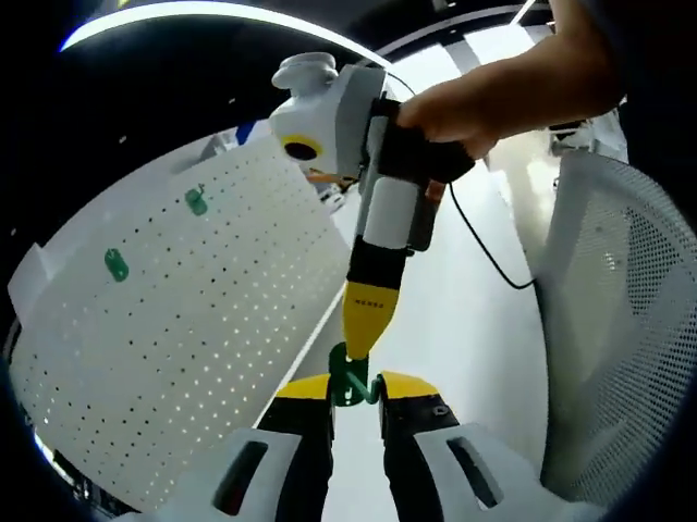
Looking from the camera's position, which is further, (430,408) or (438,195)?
(438,195)

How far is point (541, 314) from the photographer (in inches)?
8.02

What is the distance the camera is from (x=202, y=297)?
0.273 m

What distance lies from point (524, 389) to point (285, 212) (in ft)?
1.486

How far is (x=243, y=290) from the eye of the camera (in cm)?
32.7

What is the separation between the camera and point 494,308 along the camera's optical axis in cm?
25.3

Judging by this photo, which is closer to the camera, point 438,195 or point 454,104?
point 454,104

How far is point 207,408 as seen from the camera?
23.2 centimetres

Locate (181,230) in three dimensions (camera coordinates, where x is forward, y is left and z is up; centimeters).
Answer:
(26.0, 24.2, 5.1)

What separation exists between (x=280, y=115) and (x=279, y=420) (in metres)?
0.151

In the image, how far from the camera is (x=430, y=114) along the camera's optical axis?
10.4 centimetres

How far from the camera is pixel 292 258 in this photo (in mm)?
415

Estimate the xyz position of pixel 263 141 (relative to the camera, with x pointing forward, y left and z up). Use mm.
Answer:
(397, 181, 252)

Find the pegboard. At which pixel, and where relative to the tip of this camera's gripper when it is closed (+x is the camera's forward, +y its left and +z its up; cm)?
(185, 326), offset (12.0, 22.1, -3.1)

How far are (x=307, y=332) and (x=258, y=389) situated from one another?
142 mm

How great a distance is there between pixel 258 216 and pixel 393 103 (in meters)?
0.322

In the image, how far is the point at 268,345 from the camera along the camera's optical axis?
1.119 ft

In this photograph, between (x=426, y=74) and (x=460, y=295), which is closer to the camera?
(x=460, y=295)
